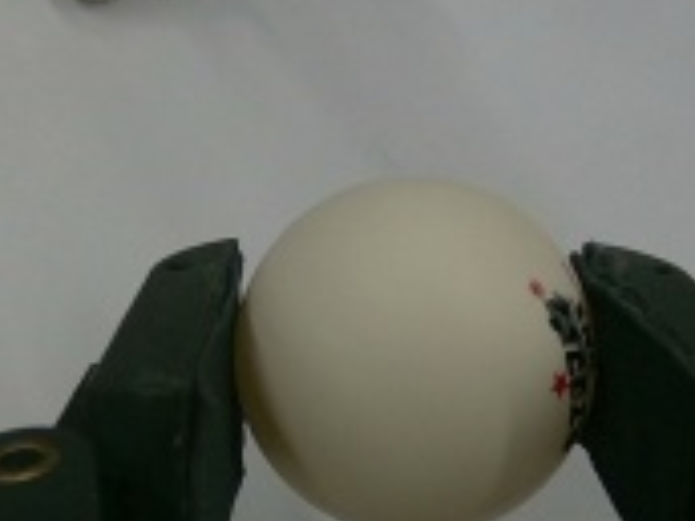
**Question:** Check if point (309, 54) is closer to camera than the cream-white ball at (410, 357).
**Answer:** no

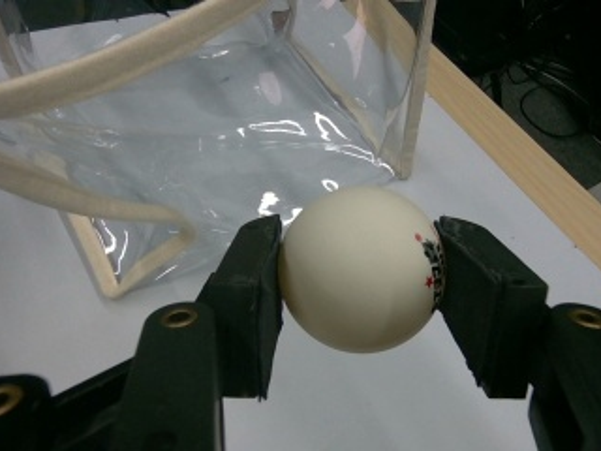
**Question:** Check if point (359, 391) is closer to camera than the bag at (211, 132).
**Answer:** yes

